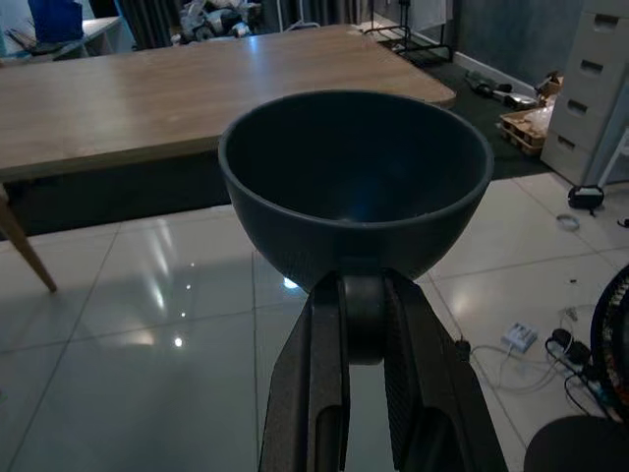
1. As seen in the photo, which lies farther from the camera: pixel (565, 179) or pixel (610, 95)?
Pixel (565, 179)
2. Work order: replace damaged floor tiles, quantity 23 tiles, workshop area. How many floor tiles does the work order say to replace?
The work order says to replace 23 tiles.
3. the depth at the dark bowl at (353, 178), in cm?
17.1 cm
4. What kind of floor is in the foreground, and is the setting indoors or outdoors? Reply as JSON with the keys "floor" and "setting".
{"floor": "shiny pale tiles", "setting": "indoors"}
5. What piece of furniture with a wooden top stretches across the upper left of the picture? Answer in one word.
Table
6. Estimate, in the real 3D scene, the distance from the dark bowl at (353, 178) to pixel (565, 179). (Unit: cm)
160.6 cm
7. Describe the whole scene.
A black gripper holds up a dark, rounded bowl in a dimly lit room. Behind it are a long piece of furniture with a wooden top and a glossy tiled floor that reflects the lights. On the right there are cables and a white power adapter or socket on the floor, with a pale set of drawers further back.
8. Say how far pixel (610, 95) is from pixel (611, 160). (Unit: cm)
20.6 cm
